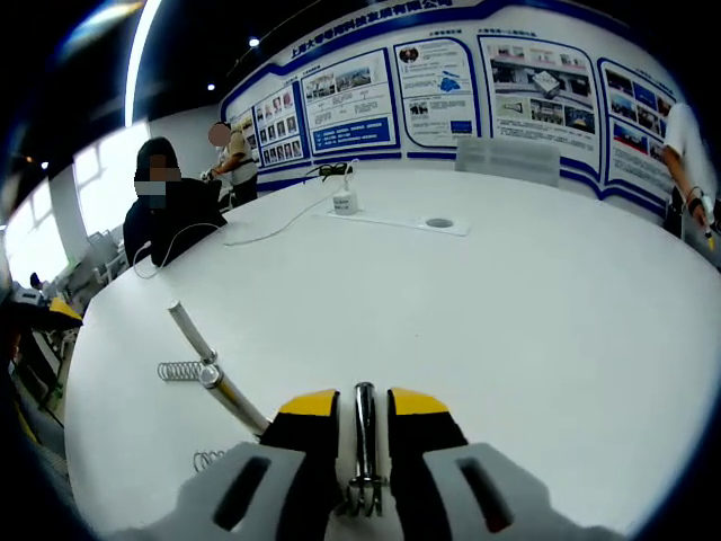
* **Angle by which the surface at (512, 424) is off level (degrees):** 0
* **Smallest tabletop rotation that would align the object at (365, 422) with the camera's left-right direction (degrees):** 89
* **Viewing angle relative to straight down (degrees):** 60
